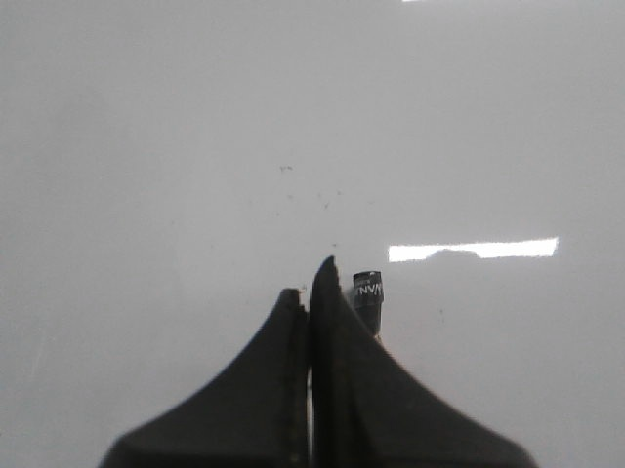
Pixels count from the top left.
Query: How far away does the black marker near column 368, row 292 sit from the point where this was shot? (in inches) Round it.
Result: 13 in.
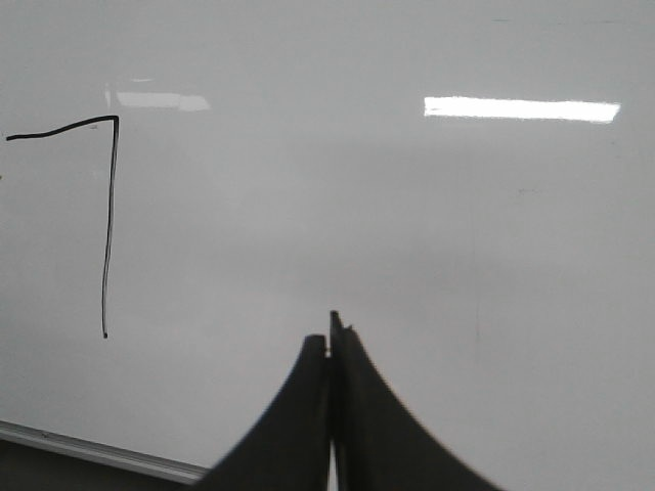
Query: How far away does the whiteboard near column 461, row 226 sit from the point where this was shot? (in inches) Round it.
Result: 13 in.
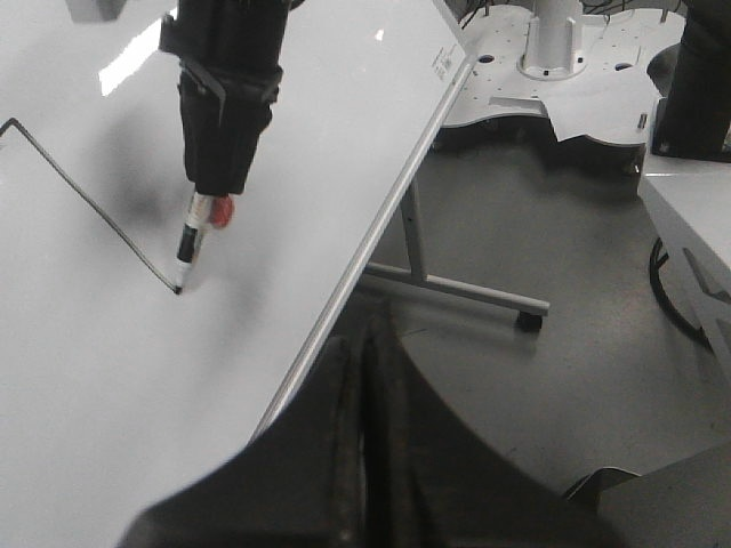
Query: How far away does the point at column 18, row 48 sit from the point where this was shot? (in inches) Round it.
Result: 15 in.
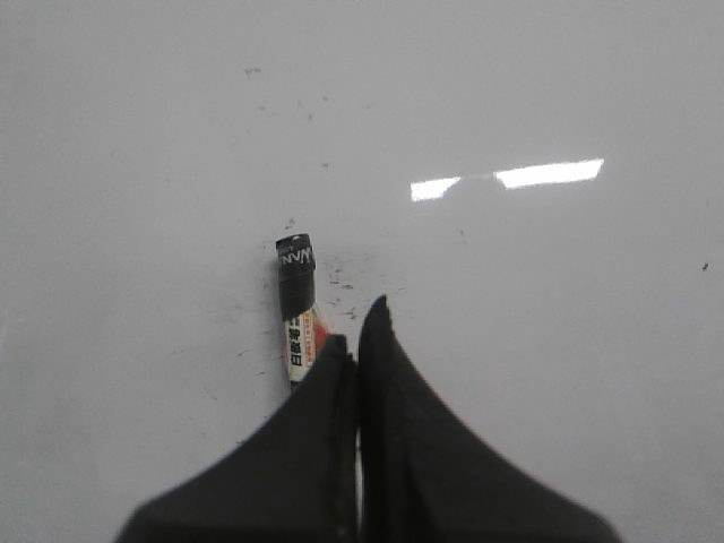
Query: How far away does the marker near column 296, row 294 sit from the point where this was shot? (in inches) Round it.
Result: 12 in.
